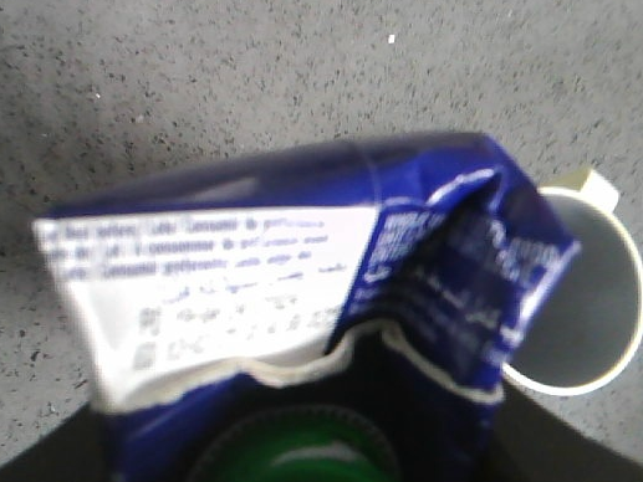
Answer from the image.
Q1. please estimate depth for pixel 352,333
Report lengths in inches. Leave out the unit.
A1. 3.4

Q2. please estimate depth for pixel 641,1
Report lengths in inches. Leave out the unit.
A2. 15.9

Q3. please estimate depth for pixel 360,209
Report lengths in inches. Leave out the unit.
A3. 2.8

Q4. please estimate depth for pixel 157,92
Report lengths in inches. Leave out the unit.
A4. 12.8

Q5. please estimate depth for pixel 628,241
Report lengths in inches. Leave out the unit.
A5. 10.6

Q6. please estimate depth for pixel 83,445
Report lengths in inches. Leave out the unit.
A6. 3.0

